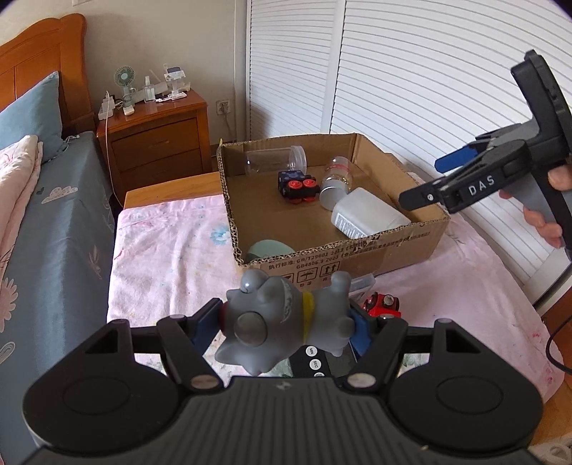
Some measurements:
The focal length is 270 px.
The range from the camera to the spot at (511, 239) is 41.3 centimetres.
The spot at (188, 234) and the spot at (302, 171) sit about 19.4 centimetres from each other.
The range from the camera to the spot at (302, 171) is 39.8 centimetres.
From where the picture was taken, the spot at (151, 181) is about 106.7 centimetres away.
